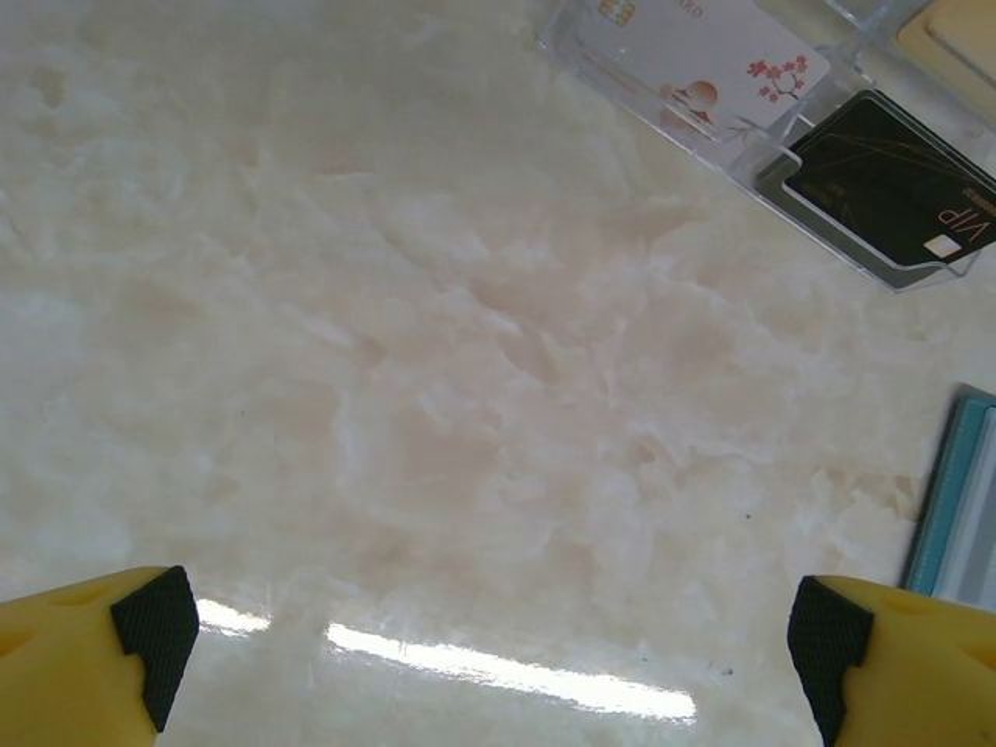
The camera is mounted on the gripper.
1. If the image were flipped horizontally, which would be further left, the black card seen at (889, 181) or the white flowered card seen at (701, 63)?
The black card.
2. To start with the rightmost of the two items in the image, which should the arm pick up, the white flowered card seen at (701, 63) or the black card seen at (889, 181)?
The black card.
